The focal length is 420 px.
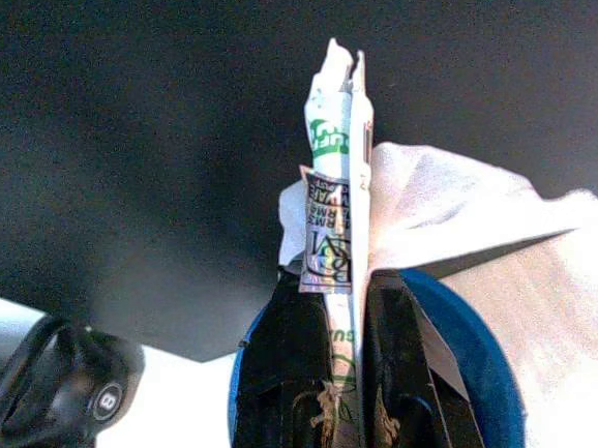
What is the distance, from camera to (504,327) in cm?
60.1

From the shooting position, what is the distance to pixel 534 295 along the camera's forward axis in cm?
60.7

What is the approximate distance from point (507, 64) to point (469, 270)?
1.314 ft

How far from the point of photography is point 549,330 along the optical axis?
23.02 inches

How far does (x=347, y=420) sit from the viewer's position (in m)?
0.074

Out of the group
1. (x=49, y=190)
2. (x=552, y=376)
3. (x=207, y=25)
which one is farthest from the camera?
(x=552, y=376)

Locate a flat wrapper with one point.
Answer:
[332,175]

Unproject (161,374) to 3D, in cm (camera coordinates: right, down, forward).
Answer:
(-24.9, 27.2, 76.8)

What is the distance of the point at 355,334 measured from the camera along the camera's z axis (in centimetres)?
7.7

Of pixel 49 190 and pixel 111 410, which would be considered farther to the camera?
pixel 111 410

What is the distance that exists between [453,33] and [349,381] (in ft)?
0.825

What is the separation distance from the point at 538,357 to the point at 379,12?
1.749 ft

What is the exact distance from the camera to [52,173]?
0.267 meters

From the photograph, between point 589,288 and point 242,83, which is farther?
point 589,288

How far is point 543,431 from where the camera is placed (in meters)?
0.542

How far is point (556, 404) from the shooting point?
0.550 metres

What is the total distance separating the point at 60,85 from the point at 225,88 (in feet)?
0.282

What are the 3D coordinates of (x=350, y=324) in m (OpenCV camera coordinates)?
(0.009, 0.018, 0.078)
